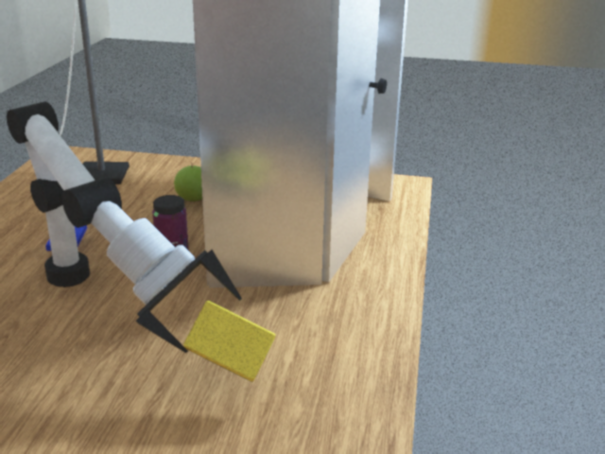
I'd like the distance from the camera to the spot at (142, 164).
Options: 5.9 feet | 2.9 feet | 0.7 feet | 1.4 feet
Answer:
5.9 feet
What's the depth to the sponge near (229, 340)?
Options: 5.4 feet | 3.3 feet
Answer:
3.3 feet
Of the spot at (245, 172) and the spot at (578, 449), which is a longer way from the camera?
Options: the spot at (245, 172) | the spot at (578, 449)
Answer:
the spot at (578, 449)
Check whether the distance from the camera to the jar near (171, 219) is below 6 feet.
Options: Yes | No
Answer:
Yes
